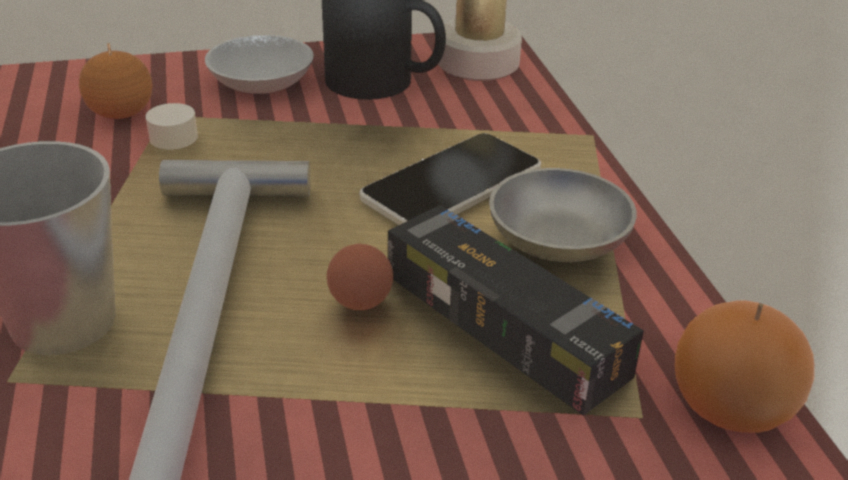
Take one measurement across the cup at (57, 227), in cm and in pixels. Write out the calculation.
Actual size: about 12.9 cm
Endpoints: (57, 354), (58, 142)
Size in pixels = sqrt((58 - 57)^2 + (354 - 142)^2) = 212 px
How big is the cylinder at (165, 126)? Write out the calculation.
Actual size: about 3.7 cm
Endpoints: (148, 129), (195, 123)
Size in pixels = sqrt((195 - 148)^2 + (129 - 123)^2) = 47 px
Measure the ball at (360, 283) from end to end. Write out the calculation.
Actual size: about 4.1 cm
Endpoints: (360, 244), (360, 309)
Size in pixels = 309 - 244 = 65 px
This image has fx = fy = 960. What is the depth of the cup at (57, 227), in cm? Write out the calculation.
Depth = focal length * actual size / size in pixels = 960 * 12.9 / 212 = 58.4 cm
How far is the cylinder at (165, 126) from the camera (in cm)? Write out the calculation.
Depth = focal length * actual size / size in pixels = 960 * 3.7 / 47 = 75.6 cm
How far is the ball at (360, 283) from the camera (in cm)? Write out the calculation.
Depth = focal length * actual size / size in pixels = 960 * 4.1 / 65 = 60.6 cm
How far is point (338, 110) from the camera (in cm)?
84.8
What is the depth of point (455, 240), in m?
0.621
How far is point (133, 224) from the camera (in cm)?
69.7
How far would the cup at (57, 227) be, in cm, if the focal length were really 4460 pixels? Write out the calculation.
Depth = focal length * actual size / size in pixels = 4460 * 12.9 / 212 = 271.4 cm
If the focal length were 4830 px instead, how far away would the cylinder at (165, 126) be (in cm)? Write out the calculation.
Depth = focal length * actual size / size in pixels = 4830 * 3.7 / 47 = 380.2 cm
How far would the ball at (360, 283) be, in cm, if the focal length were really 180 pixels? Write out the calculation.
Depth = focal length * actual size / size in pixels = 180 * 4.1 / 65 = 11.4 cm
